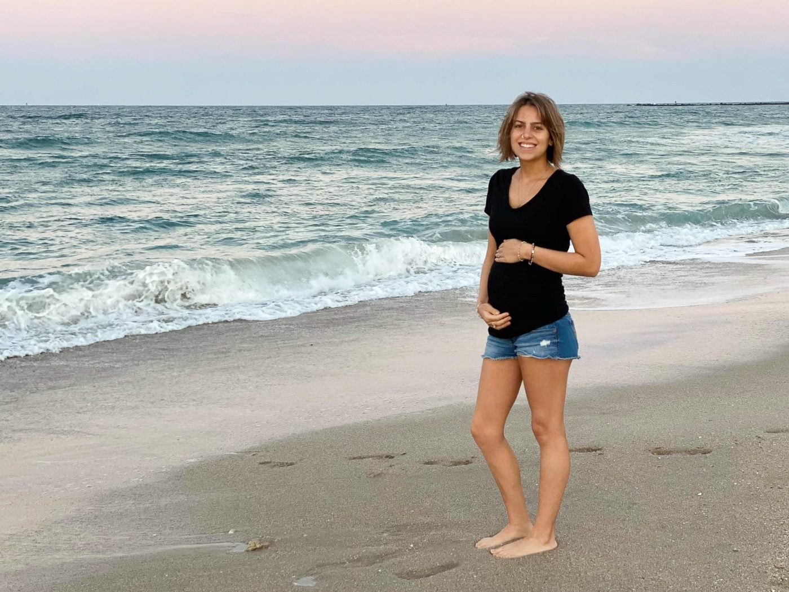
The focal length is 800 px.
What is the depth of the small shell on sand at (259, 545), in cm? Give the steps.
Edges: (245, 548), (270, 543)
Real size ≈ 10.0 cm
Apparent size = sqrt((270 - 245)^2 + (548 - 543)^2) = 25 px
Depth = focal length * real size / apparent size = 800 * 10.0 / 25 = 320.0 cm
